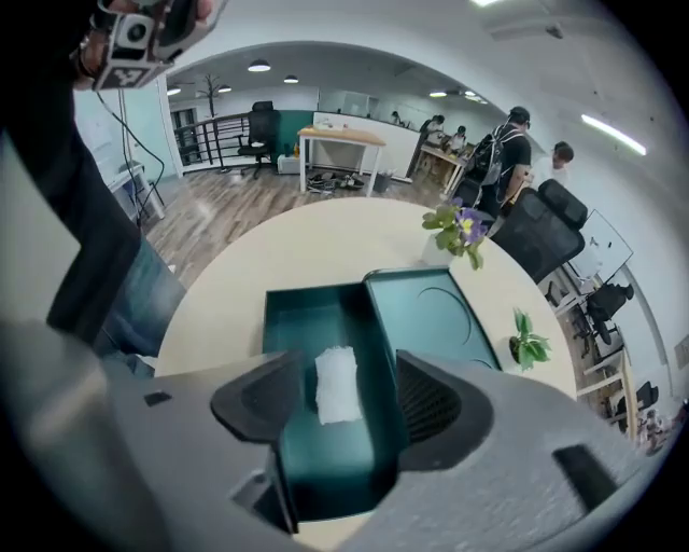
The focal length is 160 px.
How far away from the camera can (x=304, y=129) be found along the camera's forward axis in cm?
149.0

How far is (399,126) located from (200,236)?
3.302 metres

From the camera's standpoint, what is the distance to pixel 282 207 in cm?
172.1

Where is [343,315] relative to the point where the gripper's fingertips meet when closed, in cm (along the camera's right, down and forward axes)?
(0.5, 0.9, 12.5)

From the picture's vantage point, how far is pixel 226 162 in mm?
2399

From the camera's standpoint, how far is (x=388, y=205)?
0.488 metres

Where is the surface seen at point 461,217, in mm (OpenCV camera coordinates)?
(190, -91, 227)

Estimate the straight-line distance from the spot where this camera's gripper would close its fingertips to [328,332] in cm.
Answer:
11.3

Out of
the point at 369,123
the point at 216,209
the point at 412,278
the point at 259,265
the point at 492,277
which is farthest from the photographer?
the point at 369,123

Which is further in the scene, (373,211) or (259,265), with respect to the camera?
(373,211)

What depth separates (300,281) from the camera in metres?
0.266

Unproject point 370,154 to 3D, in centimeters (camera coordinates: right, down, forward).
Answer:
(45.4, -210.3, 252.1)

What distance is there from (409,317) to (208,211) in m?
2.291

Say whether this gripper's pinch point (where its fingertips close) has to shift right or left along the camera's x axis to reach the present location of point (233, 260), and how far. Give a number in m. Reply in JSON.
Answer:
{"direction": "left", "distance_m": 0.203}

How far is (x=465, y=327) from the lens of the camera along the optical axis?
0.175 meters

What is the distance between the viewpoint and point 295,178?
225.8 cm

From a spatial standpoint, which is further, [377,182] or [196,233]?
[377,182]

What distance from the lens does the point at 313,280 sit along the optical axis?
272mm

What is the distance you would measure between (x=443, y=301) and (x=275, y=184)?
2.527 meters

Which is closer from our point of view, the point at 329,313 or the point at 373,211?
the point at 329,313

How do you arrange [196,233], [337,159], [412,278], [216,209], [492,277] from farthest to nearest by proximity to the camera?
1. [337,159]
2. [216,209]
3. [196,233]
4. [492,277]
5. [412,278]

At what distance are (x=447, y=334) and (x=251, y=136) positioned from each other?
119.07 inches

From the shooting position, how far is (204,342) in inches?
6.95

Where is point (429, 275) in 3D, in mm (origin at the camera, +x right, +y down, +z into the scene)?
(117, 4, 213)

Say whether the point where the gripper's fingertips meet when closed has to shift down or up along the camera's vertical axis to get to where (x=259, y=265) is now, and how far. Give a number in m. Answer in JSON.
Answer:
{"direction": "up", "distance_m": 0.065}

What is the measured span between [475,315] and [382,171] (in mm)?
2600

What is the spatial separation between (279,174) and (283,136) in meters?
0.602
